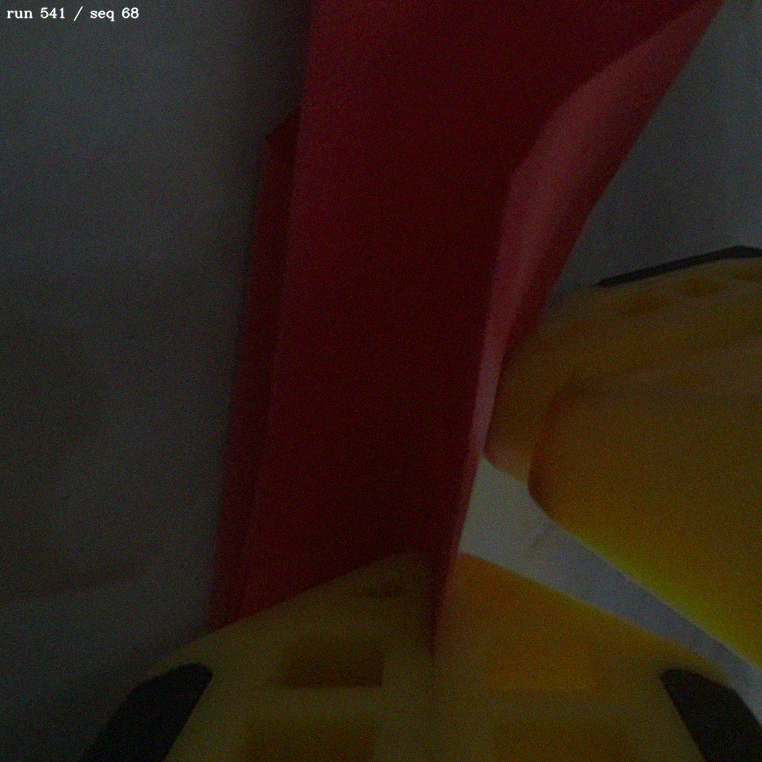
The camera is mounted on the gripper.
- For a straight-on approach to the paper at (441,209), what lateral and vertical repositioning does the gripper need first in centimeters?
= right by 0.1 / up by 4.9
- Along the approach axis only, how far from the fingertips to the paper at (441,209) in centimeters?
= 0.6
